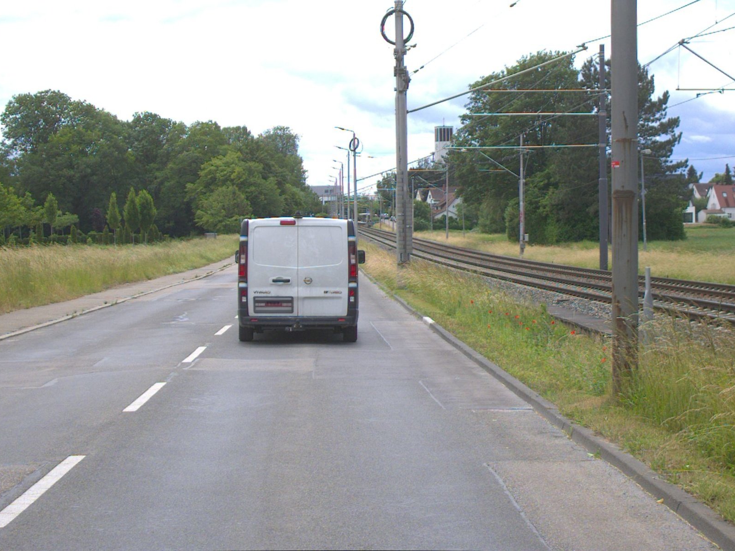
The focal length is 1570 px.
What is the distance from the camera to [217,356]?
21.3m

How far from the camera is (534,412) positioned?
47.4ft

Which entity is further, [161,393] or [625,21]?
[161,393]

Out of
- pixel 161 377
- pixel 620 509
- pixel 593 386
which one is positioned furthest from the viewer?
pixel 161 377

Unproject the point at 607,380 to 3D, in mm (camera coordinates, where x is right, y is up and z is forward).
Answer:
(2235, -972, 14700)

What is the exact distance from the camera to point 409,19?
46.6m

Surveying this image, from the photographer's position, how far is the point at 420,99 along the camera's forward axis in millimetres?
46602

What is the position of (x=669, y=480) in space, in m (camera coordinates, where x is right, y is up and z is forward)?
(1.85, -1.26, 9.73)

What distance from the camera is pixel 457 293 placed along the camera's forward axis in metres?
33.7

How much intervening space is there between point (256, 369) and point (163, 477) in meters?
8.59

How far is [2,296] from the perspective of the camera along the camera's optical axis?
1376 inches

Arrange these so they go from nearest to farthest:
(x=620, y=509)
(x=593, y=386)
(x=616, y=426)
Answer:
(x=620, y=509) → (x=616, y=426) → (x=593, y=386)

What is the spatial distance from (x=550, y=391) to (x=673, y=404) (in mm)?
3623

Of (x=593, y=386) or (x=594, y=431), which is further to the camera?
(x=593, y=386)

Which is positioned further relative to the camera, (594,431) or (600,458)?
(594,431)

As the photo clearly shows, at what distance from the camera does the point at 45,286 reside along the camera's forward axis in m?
40.0

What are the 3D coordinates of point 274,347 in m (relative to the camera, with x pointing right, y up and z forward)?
(-1.39, -1.07, 23.56)

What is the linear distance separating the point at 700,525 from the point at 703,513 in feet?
0.45

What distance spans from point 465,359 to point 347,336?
3.24 m

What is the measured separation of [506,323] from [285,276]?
4.83 m

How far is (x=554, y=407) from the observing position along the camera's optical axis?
46.4ft

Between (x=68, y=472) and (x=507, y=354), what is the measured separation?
1101cm

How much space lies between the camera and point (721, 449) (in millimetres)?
10417
